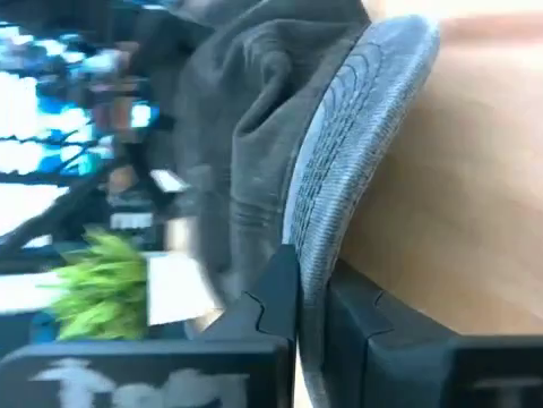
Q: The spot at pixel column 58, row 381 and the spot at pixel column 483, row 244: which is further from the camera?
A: spot at pixel column 483, row 244
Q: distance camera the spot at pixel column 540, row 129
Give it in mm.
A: 126
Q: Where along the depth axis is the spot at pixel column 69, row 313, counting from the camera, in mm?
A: 349
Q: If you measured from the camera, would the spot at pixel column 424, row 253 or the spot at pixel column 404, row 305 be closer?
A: spot at pixel column 404, row 305
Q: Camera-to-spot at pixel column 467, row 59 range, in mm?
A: 152
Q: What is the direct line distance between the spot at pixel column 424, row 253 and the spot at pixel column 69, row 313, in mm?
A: 329
